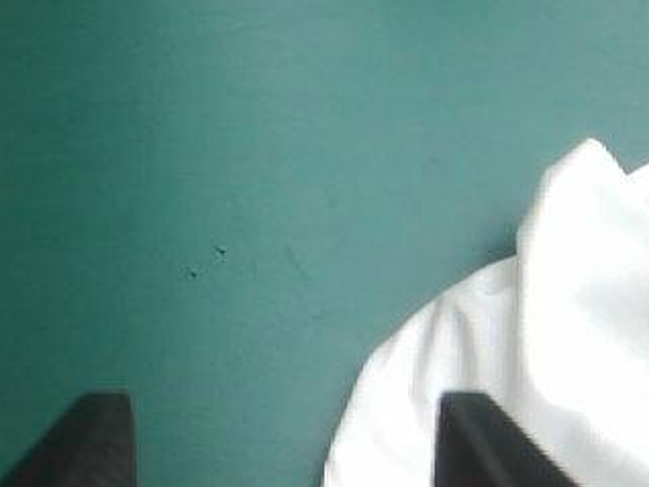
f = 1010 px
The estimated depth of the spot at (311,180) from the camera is 36.3 centimetres.
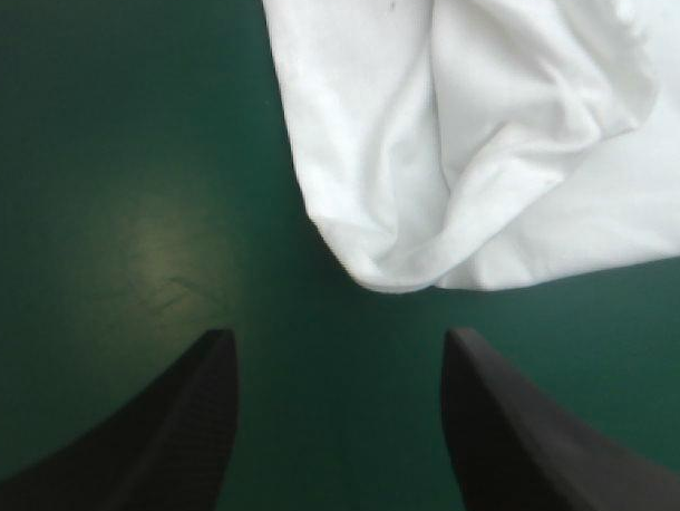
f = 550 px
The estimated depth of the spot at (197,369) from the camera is 9.7 centimetres.
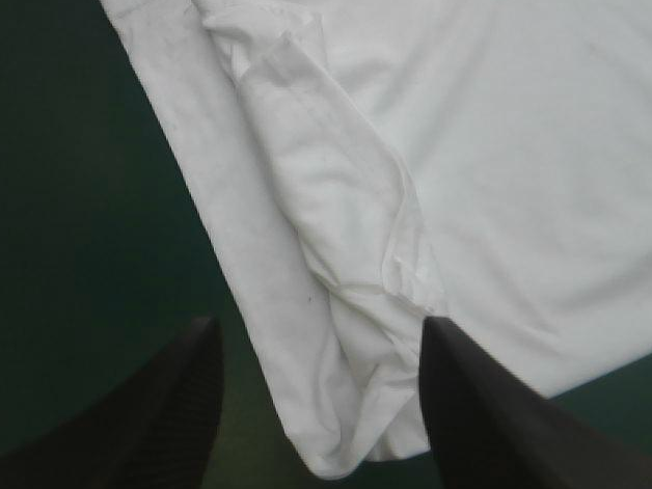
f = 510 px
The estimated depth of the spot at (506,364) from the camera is 27.6 centimetres.
